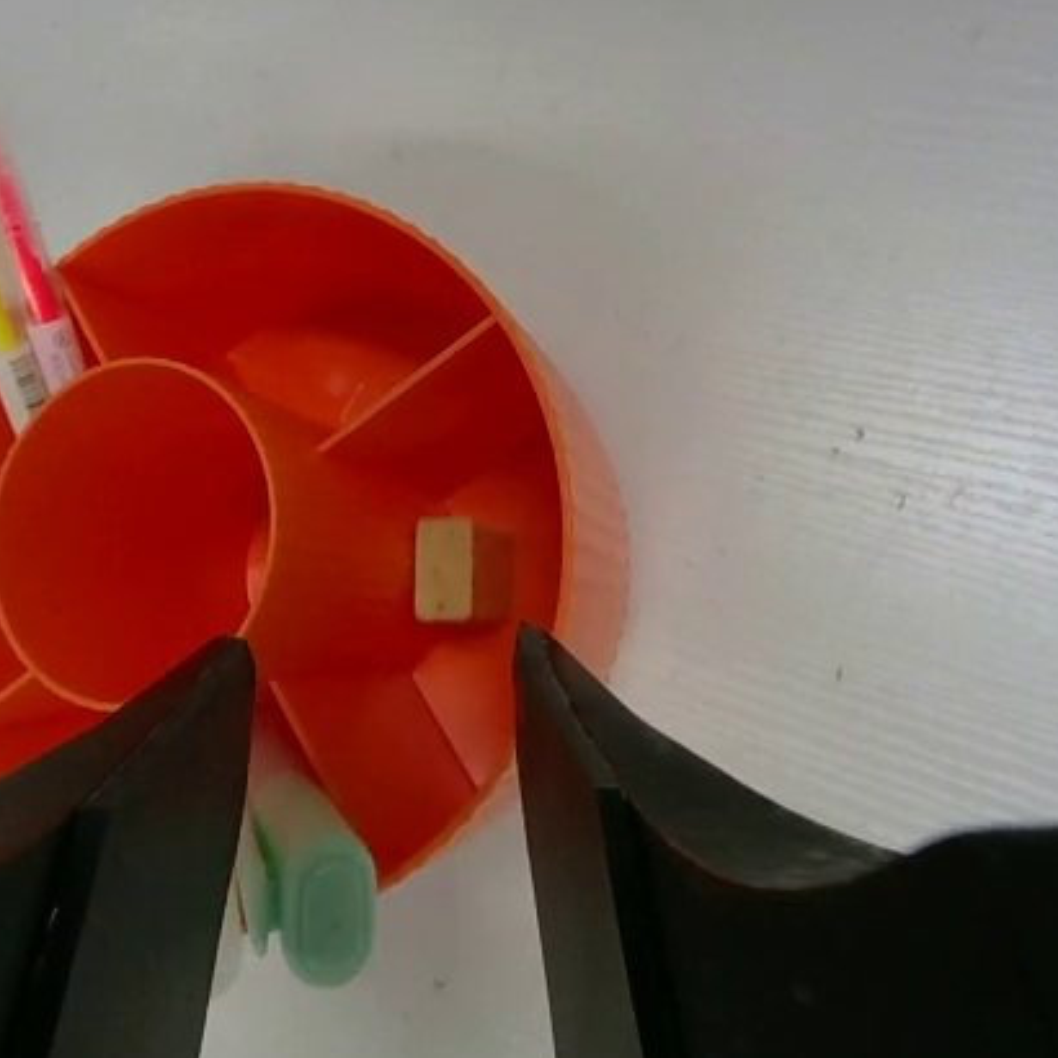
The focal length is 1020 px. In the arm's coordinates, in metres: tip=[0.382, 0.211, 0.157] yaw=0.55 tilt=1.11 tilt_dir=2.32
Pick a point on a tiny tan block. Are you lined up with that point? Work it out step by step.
Tiny tan block: at (460, 561)
Spot straight below the gripper: (577, 688)
Offset right in the picture ≈ -0.010 m
Offset up in the picture ≈ 0.025 m
Picture right, in the arm's axes = (cos(yaw), sin(yaw)) = (cos(0.55), sin(0.55)) = (0.853, 0.523)
Picture up, in the arm's axes = (-sin(yaw), cos(yaw)) = (-0.523, 0.853)
Move = offset right · picture right + offset up · picture up = -0.010 · (0.853, 0.523) + 0.025 · (-0.523, 0.853) = (-0.022, 0.016) m
New position = tip + move = (0.382, 0.211) + (-0.022, 0.016) = (0.360, 0.227) m
Length of the move = √((-0.022)² + 0.016²) = 0.027 m
Lined up (within 0.02 m)? 0.027 ≥ 0.02, so no
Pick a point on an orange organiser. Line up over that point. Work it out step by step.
Orange organiser: at (313, 452)
Spot straight below the gripper: (577, 688)
Offset right in the picture ≈ -0.023 m
Offset up in the picture ≈ 0.039 m
Picture right, in the arm's axes = (cos(yaw), sin(yaw)) = (cos(0.55), sin(0.55)) = (0.853, 0.523)
Picture up, in the arm's axes = (-sin(yaw), cos(yaw)) = (-0.523, 0.853)
Move = offset right · picture right + offset up · picture up = -0.023 · (0.853, 0.523) + 0.039 · (-0.523, 0.853) = (-0.040, 0.021) m
New position = tip + move = (0.382, 0.211) + (-0.040, 0.021) = (0.342, 0.232) m
Length of the move = √((-0.040)² + 0.021²) = 0.045 m
Lined up already (within 0.02 m)? 0.045 ≥ 0.02, so no
